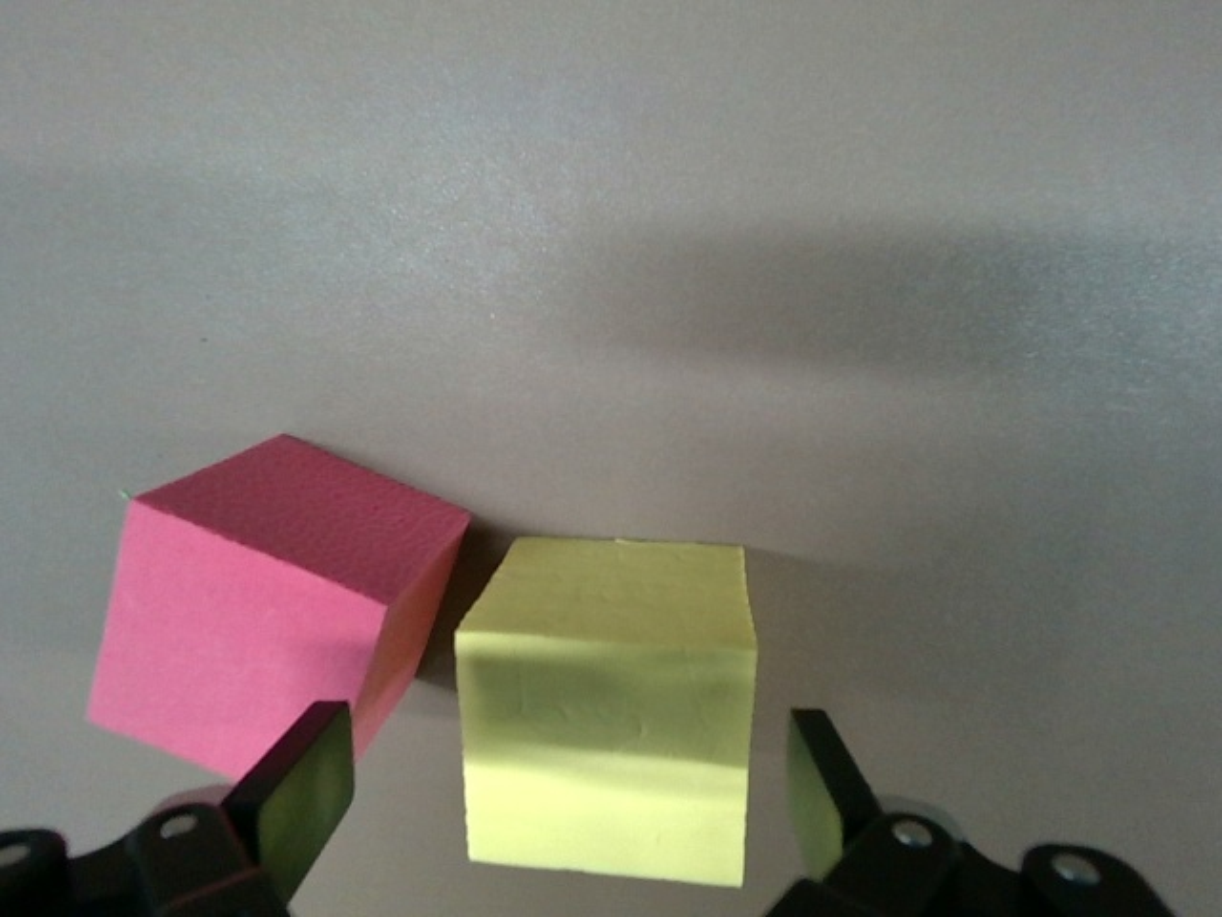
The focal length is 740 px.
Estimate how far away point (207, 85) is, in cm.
18.7
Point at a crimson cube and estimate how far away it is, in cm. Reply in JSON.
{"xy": [268, 595], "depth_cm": 15.8}
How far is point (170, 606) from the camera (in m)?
0.160
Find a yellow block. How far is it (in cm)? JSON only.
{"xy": [608, 709], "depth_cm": 15.7}
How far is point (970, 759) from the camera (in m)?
0.217
